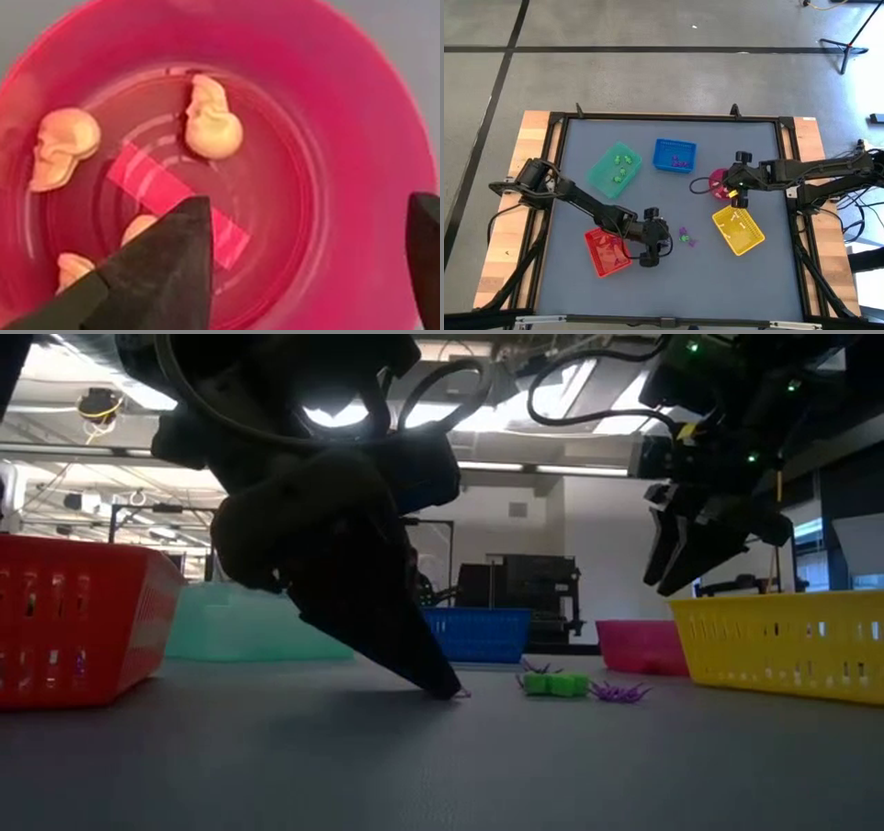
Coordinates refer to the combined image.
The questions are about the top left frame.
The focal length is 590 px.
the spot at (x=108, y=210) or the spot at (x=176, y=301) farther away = The spot at (x=108, y=210).
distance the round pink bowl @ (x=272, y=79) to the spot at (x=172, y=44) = 3.3 centimeters.
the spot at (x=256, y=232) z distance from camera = 18.7 centimeters.
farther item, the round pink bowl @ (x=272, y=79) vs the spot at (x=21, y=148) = The round pink bowl @ (x=272, y=79).
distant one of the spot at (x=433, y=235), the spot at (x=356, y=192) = The spot at (x=356, y=192).
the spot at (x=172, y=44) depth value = 16.8 centimeters.
